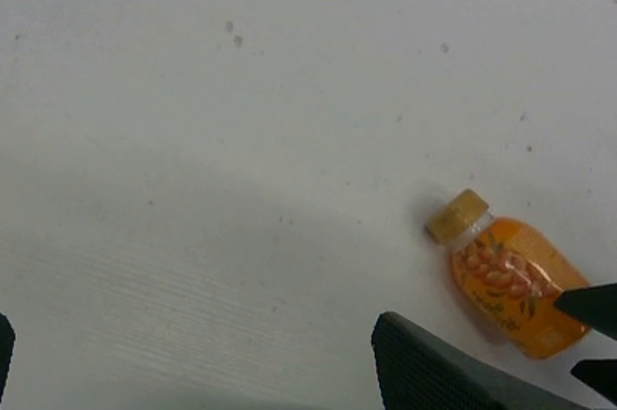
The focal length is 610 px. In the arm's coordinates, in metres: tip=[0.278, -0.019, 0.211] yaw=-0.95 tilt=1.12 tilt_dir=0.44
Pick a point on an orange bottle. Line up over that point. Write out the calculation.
Orange bottle: pixel (507, 267)
Where the gripper would land: (69, 384)
Gap right in the picture ≈ 0.266 m
Gap up in the picture ≈ 0.074 m
Picture right, in the arm's axes = (cos(yaw), sin(yaw)) = (cos(-0.95), sin(-0.95)) = (0.582, -0.813)
Picture up, in the arm's axes = (-sin(yaw), cos(yaw)) = (0.813, 0.582)
Move = gap right × picture right + gap up × picture up = 0.266 × (0.582, -0.813) + 0.074 × (0.813, 0.582) = (0.215, -0.173) m
Goal = tip + move = (0.278, -0.019) + (0.215, -0.173) = (0.493, -0.192) m
Length of the move = √(0.215² + (-0.173)²) = 0.276 m
Lined up to begin with (within 0.02 m)? 0.276 ≥ 0.02, so no
